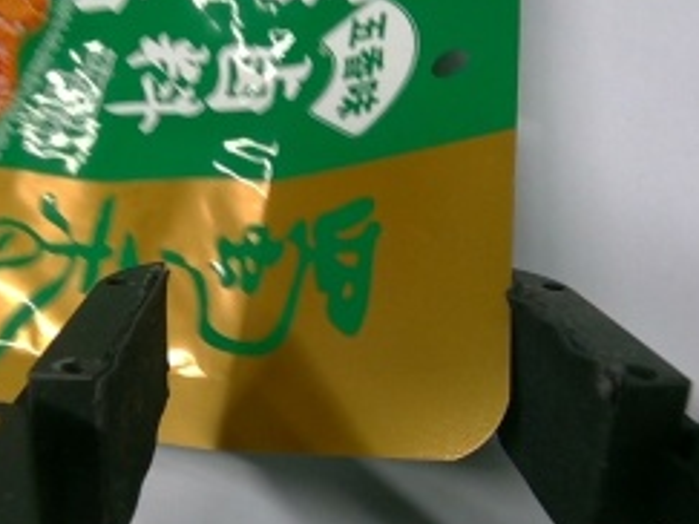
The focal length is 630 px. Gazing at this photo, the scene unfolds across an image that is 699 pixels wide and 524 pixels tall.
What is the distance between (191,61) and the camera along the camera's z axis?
0.160 meters

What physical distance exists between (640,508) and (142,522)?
8.6 centimetres

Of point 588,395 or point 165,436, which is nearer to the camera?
point 588,395

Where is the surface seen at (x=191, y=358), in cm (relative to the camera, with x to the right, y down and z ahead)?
(-3.2, 1.9, 12.3)

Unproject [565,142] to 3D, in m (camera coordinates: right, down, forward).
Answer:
(0.047, -0.027, 0.146)

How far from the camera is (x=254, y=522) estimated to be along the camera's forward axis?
0.114 meters

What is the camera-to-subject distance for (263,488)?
11.7 cm

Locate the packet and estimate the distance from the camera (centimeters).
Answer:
(274, 177), 14.0 centimeters

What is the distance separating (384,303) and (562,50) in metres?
0.084

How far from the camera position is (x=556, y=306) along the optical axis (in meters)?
0.088

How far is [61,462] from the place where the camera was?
2.59 inches

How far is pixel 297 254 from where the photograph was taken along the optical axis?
12.8cm

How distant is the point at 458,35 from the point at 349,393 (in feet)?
0.291

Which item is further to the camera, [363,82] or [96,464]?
[363,82]

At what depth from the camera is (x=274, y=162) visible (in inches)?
5.58

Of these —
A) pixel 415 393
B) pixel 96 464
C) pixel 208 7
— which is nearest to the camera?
pixel 96 464

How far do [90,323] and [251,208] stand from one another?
6.4cm

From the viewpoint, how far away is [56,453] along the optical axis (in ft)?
0.215
